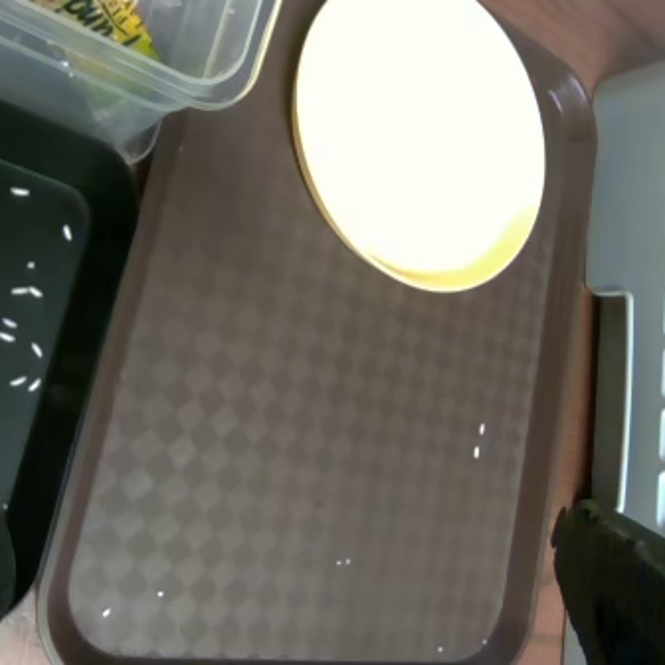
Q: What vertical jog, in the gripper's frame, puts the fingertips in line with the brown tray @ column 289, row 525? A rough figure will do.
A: 17 centimeters down.
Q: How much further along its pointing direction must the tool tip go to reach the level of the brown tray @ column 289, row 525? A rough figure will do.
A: 18 centimeters.
